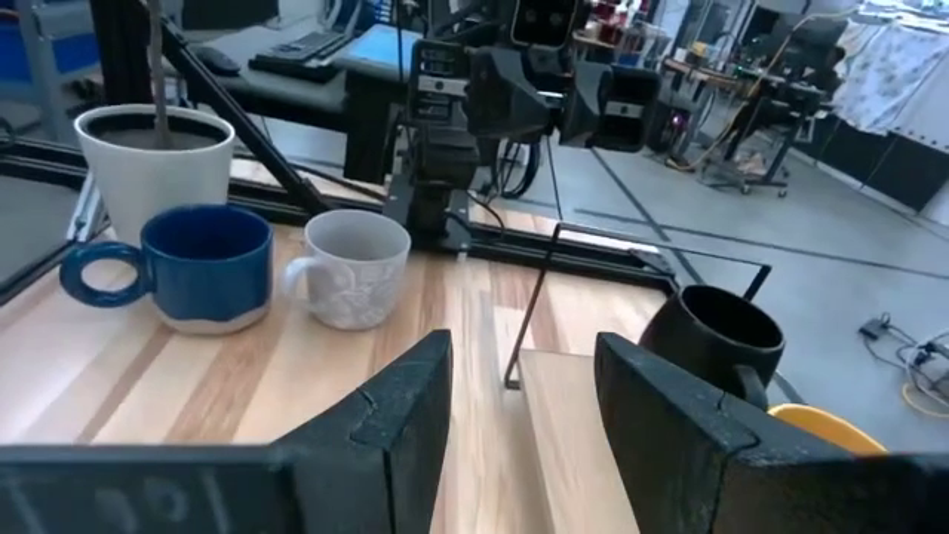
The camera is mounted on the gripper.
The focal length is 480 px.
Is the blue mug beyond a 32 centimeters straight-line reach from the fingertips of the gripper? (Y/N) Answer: Y.
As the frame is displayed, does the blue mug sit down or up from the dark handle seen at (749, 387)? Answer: Up.
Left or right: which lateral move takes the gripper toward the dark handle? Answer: Right.
